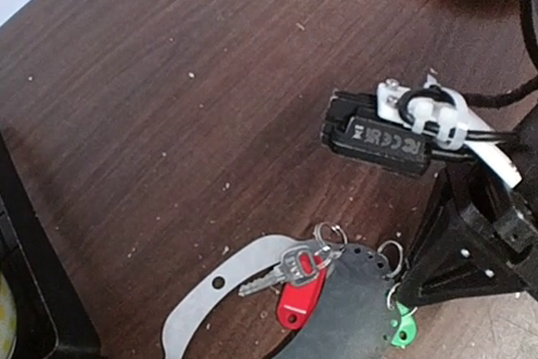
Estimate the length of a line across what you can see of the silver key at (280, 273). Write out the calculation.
True size ≈ 5.4 cm
Edge pixels: (239, 295), (314, 257)
Size in pixels = √((314 − 239)² + (295 − 257)²) = 84 px
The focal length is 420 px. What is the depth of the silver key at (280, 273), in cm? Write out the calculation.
Depth = focal length × true size ÷ size in pixels = 420 × 5.4 ÷ 84 = 27.0 cm
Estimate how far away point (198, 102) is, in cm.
34.1
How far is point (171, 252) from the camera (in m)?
0.29
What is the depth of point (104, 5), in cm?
42.8
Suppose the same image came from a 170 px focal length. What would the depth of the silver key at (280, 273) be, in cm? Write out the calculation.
Depth = focal length × true size ÷ size in pixels = 170 × 5.4 ÷ 84 = 10.9 cm
